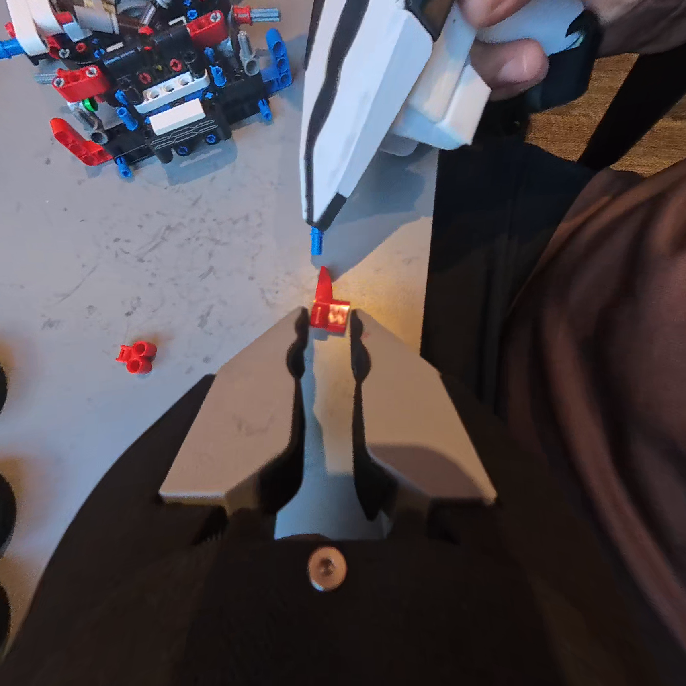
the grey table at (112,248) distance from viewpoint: 6.5 in
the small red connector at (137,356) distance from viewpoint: 5.8 in
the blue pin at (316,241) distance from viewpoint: 5.2 in
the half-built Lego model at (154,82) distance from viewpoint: 6.1 in
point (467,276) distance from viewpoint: 9.5 in
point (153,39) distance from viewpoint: 5.5 in
